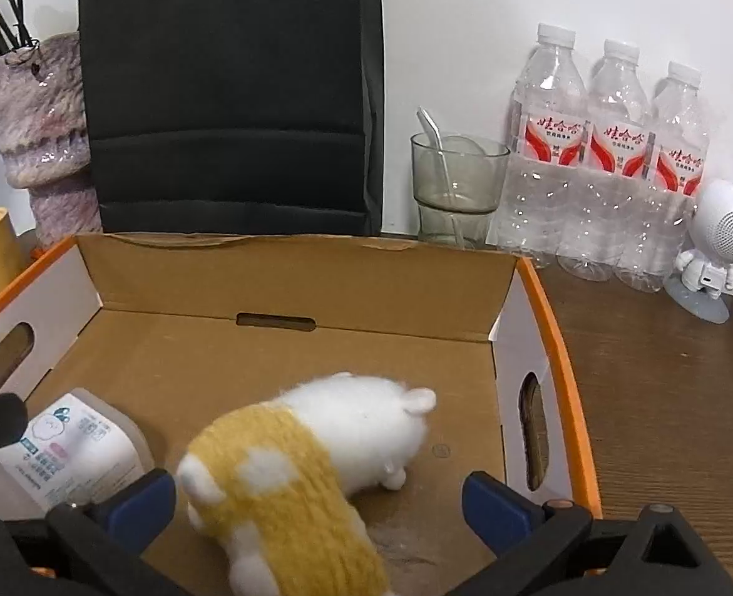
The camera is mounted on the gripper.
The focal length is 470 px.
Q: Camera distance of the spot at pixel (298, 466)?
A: 16.4 centimeters
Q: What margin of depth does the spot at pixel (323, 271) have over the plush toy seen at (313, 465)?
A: 13.8 centimeters
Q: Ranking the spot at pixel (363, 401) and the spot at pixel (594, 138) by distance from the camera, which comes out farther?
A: the spot at pixel (594, 138)
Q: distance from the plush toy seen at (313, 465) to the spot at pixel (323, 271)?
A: 16.0 centimeters
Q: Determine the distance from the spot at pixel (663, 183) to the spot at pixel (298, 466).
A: 38.6 centimeters
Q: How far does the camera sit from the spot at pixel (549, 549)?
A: 6.9 centimeters
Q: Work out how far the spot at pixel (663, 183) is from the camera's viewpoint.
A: 34.8 centimeters
